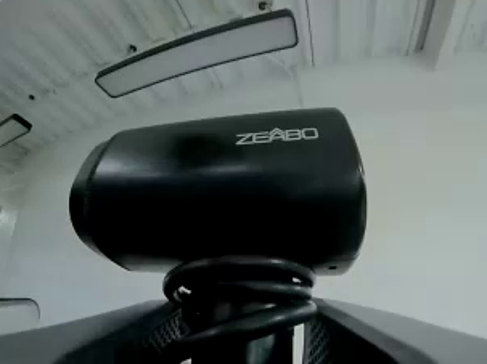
1. What is the distance between the camera and the black webcam (cm)? Number only.
8.9
2. From this photo, how wide is the black webcam (cm)? Number only.
5.8
